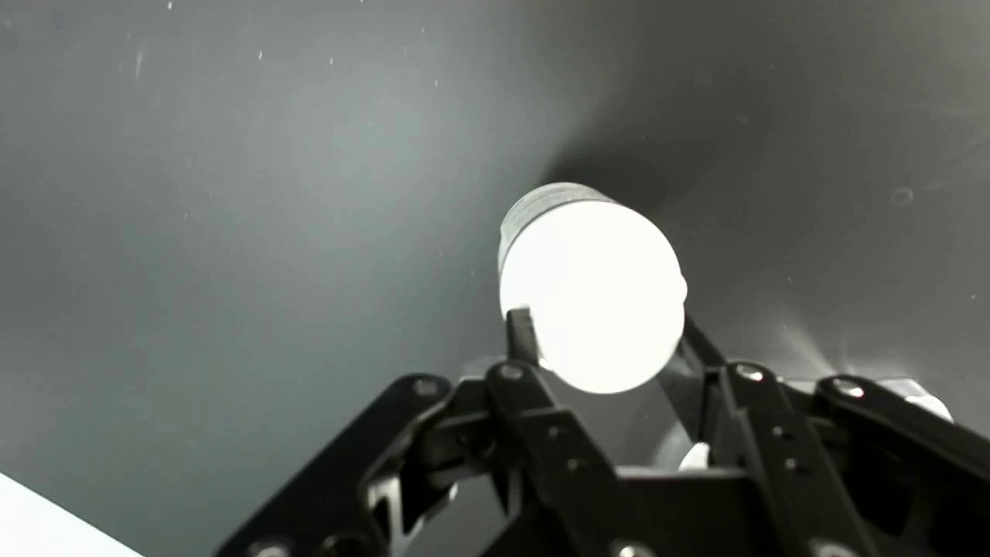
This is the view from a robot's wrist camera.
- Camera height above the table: 28.7 centimeters
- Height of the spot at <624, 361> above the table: 14.1 centimeters
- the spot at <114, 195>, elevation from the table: 0.0 centimeters
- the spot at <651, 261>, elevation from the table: 13.0 centimeters
